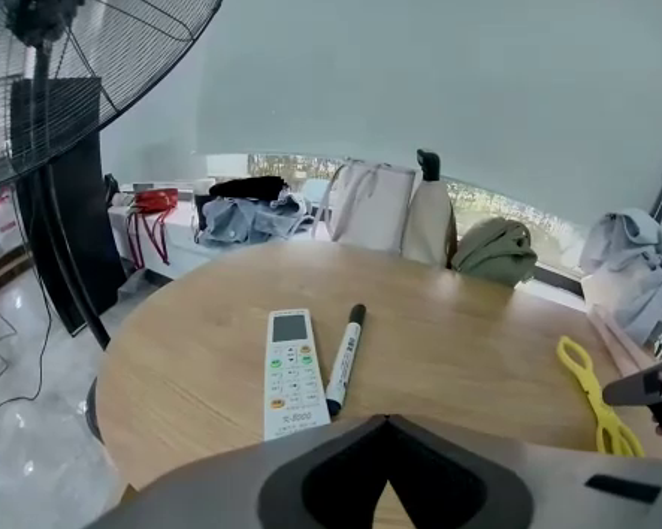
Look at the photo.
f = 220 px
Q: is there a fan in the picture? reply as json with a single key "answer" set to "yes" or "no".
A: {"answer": "yes"}
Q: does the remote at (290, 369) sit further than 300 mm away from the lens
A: No
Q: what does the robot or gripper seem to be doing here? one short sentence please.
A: it seems to be getting ready to pick up or move something on the round wooden table.
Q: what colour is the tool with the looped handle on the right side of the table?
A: yellow
